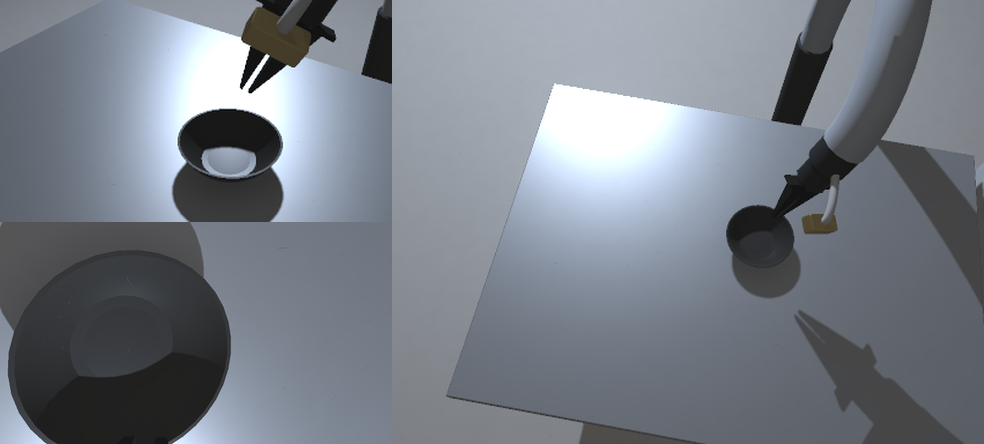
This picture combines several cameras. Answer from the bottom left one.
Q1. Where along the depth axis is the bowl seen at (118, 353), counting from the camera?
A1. 0.227 meters.

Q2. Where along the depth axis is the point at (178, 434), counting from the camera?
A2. 0.224 meters.

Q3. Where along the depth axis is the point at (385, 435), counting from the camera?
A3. 0.405 meters.

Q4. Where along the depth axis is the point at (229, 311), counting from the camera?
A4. 0.261 meters.

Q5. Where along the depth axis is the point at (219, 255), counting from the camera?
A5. 0.244 meters.

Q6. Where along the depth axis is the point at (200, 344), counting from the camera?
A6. 0.235 meters.

